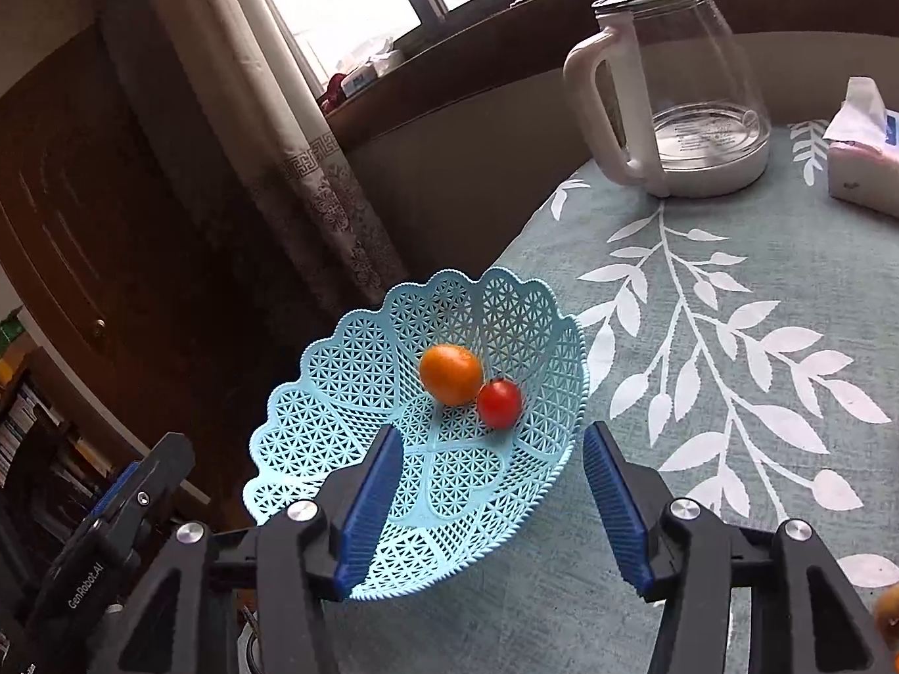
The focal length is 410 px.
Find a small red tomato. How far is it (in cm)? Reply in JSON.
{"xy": [498, 404], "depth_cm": 21.7}
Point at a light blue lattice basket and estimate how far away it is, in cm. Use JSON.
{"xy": [338, 394], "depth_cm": 27.7}
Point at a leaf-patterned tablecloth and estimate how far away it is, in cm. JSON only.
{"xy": [725, 355], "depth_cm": 19.9}
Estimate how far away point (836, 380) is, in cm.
15.3
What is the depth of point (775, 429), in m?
0.157
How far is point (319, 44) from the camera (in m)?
0.835
